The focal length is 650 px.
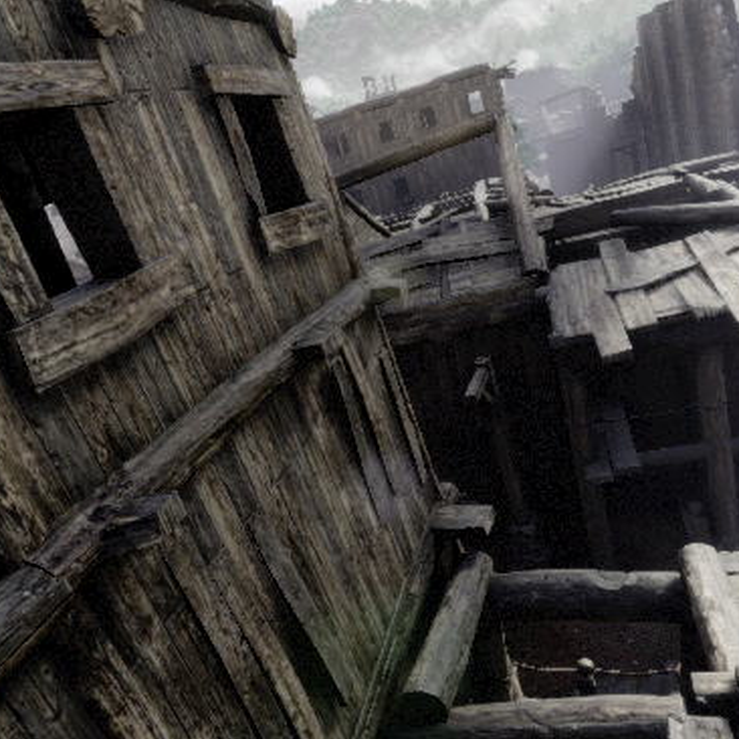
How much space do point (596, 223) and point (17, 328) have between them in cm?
1795

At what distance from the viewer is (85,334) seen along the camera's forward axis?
3.29 m

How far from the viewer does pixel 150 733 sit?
10.4 ft

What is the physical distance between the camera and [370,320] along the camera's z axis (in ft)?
22.0

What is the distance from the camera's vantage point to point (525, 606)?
7.02m

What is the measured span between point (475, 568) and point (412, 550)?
0.74m

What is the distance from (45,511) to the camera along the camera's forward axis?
302cm

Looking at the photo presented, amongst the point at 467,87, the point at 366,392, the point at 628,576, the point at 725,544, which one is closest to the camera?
the point at 366,392

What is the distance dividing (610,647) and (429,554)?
6.21 metres

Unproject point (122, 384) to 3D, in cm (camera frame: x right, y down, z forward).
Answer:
(-133, 8, 355)

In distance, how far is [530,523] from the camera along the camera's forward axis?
12937 millimetres

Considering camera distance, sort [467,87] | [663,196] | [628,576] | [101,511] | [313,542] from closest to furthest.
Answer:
1. [101,511]
2. [313,542]
3. [628,576]
4. [663,196]
5. [467,87]

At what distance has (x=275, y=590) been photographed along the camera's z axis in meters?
4.34

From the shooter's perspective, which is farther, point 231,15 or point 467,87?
point 467,87

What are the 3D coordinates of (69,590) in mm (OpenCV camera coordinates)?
(-1294, 958, 2856)

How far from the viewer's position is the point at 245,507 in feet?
13.8

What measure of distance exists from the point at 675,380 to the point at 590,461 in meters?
3.00

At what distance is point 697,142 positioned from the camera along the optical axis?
30.0 m

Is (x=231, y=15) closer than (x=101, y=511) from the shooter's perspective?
No

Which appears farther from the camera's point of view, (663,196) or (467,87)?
(467,87)

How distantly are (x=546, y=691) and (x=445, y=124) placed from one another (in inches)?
1056

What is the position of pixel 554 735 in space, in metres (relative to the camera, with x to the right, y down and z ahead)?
(1.34, 2.65, 4.62)

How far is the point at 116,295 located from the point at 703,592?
17.5 ft
